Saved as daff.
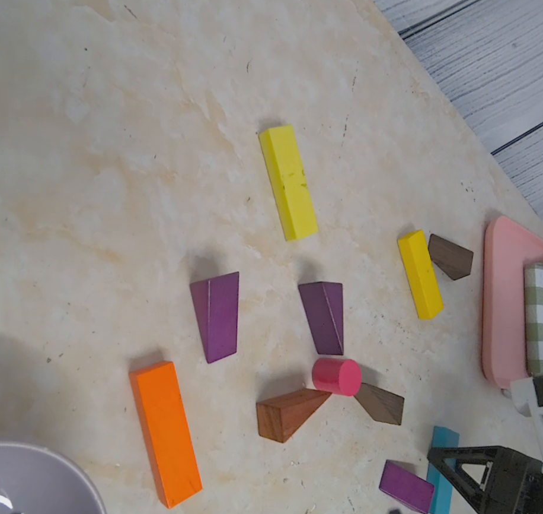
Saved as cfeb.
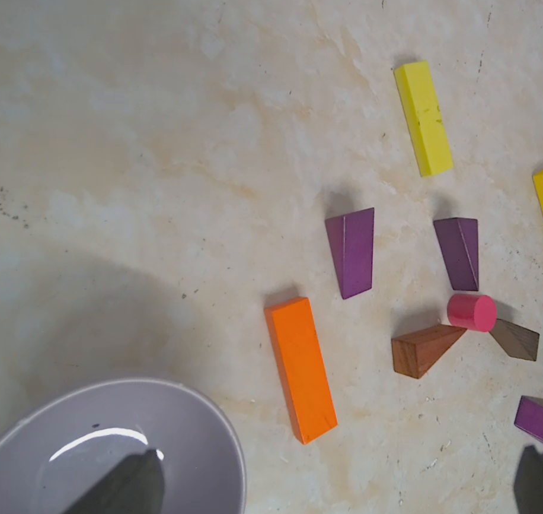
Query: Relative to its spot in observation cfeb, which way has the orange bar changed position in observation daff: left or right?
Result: left
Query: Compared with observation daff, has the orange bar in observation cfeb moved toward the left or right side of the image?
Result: right
